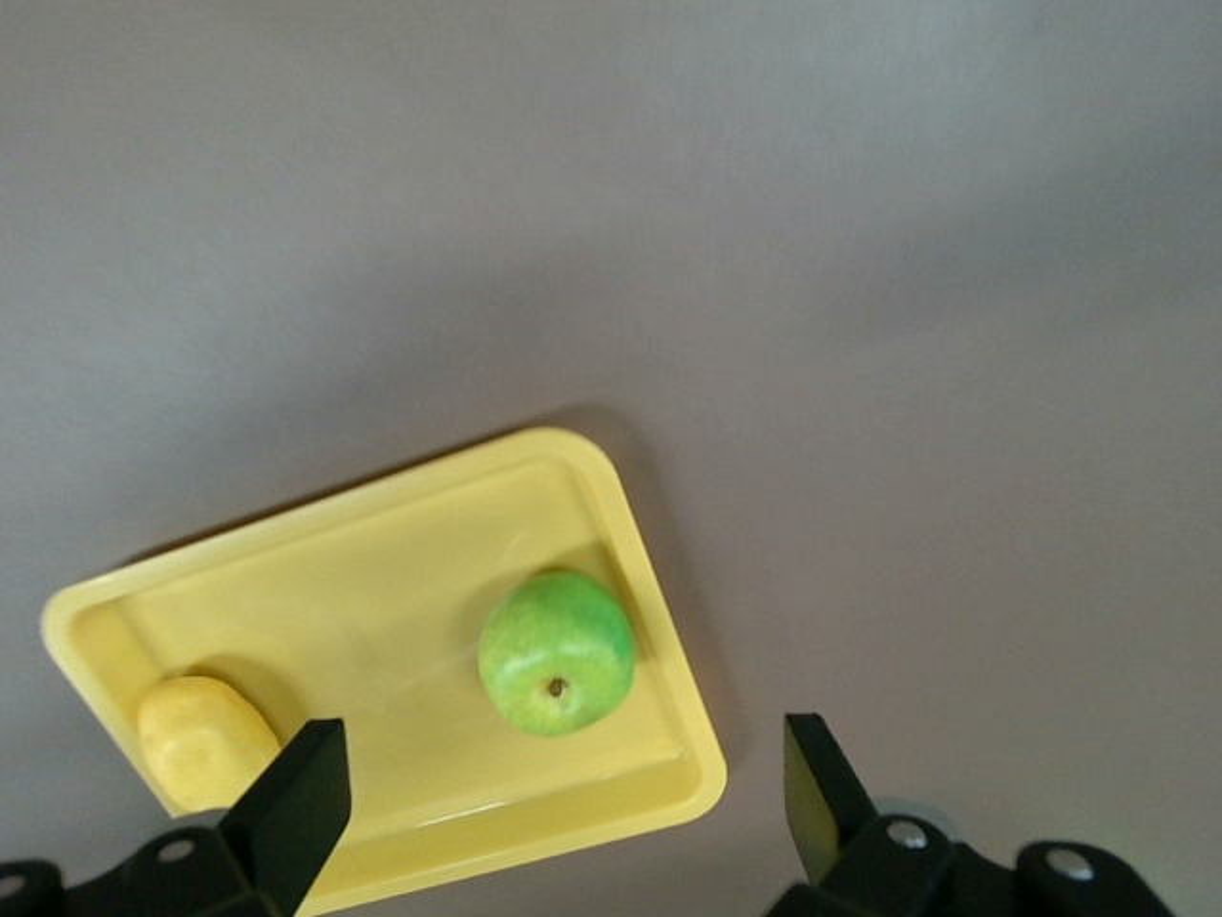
Operator: Looking at the picture, what's the actual width of the apple?
Robot: 3.2 inches.
Operator: Compute the depth of the potato in camera coordinates.
Robot: 16.2 inches.
Operator: Camera-to-tray range?
Robot: 16.5 inches.
